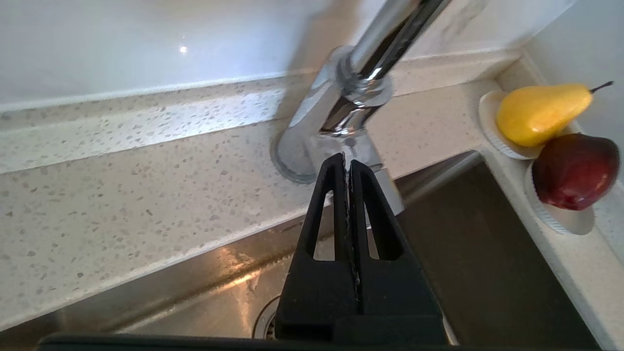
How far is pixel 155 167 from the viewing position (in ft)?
0.813

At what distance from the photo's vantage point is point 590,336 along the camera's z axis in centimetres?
37.5

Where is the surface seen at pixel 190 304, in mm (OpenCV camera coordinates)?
(-156, 159, 399)

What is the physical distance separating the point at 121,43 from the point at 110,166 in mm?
101

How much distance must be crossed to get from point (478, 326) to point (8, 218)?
587mm

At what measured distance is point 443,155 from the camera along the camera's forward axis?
38.9cm

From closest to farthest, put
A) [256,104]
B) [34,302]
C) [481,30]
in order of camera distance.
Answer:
[34,302] → [256,104] → [481,30]

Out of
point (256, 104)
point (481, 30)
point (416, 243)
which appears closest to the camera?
point (256, 104)

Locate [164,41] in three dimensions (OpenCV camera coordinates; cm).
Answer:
(-8.8, -8.1, 18.5)

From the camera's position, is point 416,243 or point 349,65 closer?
point 349,65

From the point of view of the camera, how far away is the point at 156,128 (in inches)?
9.37

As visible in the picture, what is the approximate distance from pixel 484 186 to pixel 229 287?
0.376 meters

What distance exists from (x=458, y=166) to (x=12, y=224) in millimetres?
482

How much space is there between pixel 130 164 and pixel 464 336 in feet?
1.842

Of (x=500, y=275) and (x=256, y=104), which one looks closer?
(x=256, y=104)

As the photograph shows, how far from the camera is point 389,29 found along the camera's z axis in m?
0.192

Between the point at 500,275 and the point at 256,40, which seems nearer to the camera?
the point at 256,40

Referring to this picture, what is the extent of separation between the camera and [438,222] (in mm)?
521

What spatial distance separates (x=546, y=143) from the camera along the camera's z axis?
0.406m

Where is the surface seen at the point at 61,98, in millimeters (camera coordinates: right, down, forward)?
(-149, -48, 185)

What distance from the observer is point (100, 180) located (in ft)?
0.752

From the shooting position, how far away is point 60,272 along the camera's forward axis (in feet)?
0.650

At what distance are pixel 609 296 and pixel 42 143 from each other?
1.923 feet
